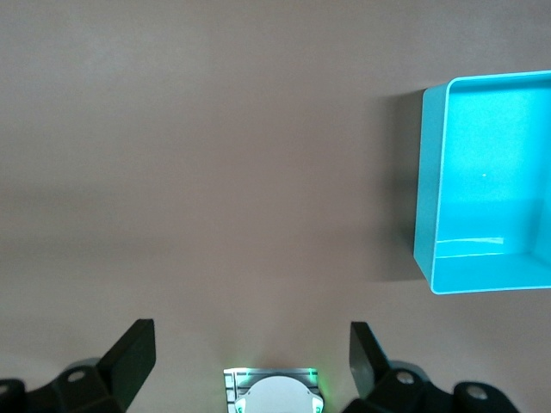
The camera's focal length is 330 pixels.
Need depth of the bin at [491, 271] from the camera.
[a] 28.0 cm [b] 57.2 cm
Answer: b
I need to know: is the spot at pixel [342, 81] nearer the camera than the spot at pixel [255, 289] is?
[a] No [b] Yes
Answer: b
I'd like the distance from the camera to the spot at pixel [148, 216].
[a] 92.2 cm [b] 59.4 cm [c] 38.2 cm [d] 24.6 cm
Answer: b
